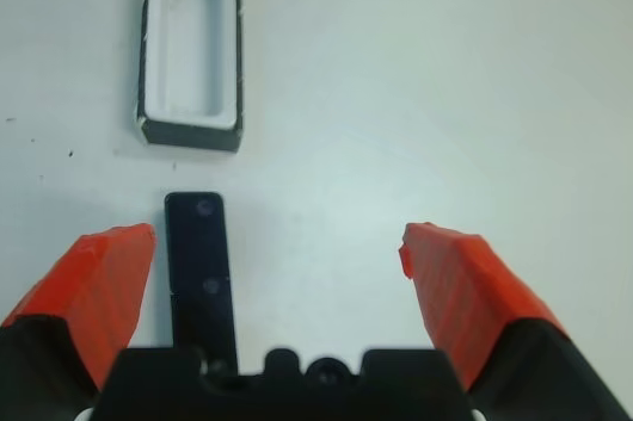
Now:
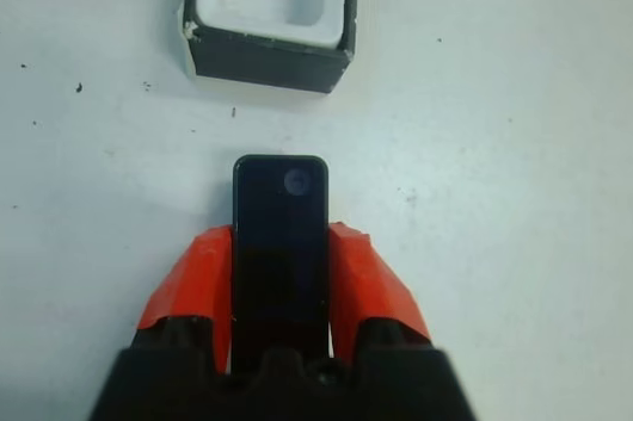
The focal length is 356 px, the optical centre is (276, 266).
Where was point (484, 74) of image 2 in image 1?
[337, 138]
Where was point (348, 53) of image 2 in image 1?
[240, 131]
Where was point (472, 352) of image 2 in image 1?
[339, 315]
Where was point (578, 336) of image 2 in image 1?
[412, 303]
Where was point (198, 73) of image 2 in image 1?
[149, 142]
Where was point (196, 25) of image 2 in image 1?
[145, 118]
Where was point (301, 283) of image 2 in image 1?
[217, 268]
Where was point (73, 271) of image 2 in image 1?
hidden
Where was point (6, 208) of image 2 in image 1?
[22, 229]
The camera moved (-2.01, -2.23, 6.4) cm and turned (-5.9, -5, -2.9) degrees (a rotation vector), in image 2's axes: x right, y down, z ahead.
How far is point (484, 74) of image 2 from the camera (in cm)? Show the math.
Same point in image 1: (337, 138)
Lens distortion: small
Without the rotation = (337, 138) rotated by (5.9, 5, 2.9) degrees = (381, 96)
Shift in x = 381 - 484 = -103 px
Pixels from centre = 381 - 276 = 105 px
Depth = (focal length * move right - pixels from centre * move ahead) / shift = (356 * (-2.01) - 105 * 6.4) / (-103) = (-715.56 - 672) / (-103) = -1387.56 / (-103) = 13.5 cm
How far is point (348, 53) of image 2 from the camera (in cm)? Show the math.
Same point in image 1: (240, 131)
Lens distortion: small
Without the rotation = (240, 131) rotated by (5.9, 5, 2.9) degrees = (278, 87)
Shift in x = 278 - 348 = -70 px
Pixels from centre = 278 - 276 = 2 px
Depth = (focal length * move right - pixels from centre * move ahead) / shift = (356 * (-2.01) - 2 * 6.4) / (-70) = (-715.56 - 12.8) / (-70) = -728.36 / (-70) = 10.4 cm
